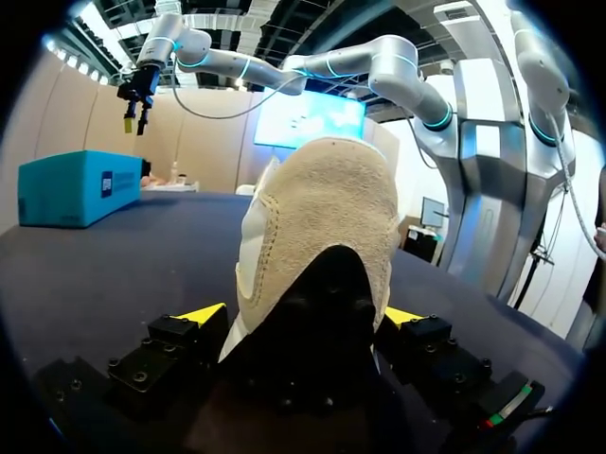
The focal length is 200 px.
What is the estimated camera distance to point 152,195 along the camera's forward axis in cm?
60.8

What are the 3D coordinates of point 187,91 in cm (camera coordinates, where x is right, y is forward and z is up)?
(-137.6, 167.3, 169.6)

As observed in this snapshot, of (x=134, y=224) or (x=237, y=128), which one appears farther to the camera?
(x=237, y=128)

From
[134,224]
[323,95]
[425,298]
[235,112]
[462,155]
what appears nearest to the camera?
[425,298]

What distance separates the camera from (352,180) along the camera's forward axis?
0.220ft

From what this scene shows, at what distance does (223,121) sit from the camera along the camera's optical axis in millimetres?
1919

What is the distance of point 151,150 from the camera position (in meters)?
1.794

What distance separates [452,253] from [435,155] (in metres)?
0.346

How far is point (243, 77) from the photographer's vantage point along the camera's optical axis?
1.641 ft

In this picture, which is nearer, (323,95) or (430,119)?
(430,119)

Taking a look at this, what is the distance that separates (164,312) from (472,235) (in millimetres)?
717

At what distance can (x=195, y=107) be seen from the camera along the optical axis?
5.813 feet

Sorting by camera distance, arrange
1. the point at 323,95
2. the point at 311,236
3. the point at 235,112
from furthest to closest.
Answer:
1. the point at 235,112
2. the point at 323,95
3. the point at 311,236

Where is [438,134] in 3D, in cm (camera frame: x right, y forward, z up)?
(44.1, 47.4, 31.2)

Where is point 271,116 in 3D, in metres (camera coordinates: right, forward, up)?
(-0.293, 1.719, 1.128)

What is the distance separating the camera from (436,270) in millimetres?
305

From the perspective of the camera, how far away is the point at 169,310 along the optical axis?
122 mm

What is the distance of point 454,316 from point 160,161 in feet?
8.858

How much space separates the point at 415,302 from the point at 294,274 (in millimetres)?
194

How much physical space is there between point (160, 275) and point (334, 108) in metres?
2.087

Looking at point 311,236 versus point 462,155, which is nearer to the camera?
point 311,236

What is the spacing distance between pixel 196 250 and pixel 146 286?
10.6 centimetres

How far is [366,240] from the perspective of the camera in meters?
0.068
